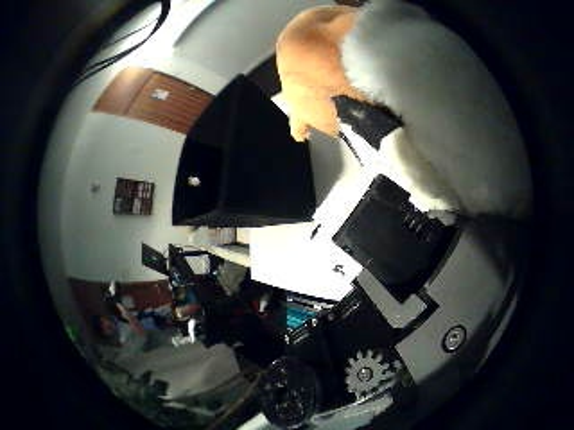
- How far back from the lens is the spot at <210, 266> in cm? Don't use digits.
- Two hundred twenty-four centimetres
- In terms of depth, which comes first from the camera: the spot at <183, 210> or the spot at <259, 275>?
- The spot at <183, 210>
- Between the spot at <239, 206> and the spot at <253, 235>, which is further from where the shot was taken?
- The spot at <253, 235>
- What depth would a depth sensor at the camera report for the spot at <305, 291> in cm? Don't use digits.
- Thirty-six centimetres
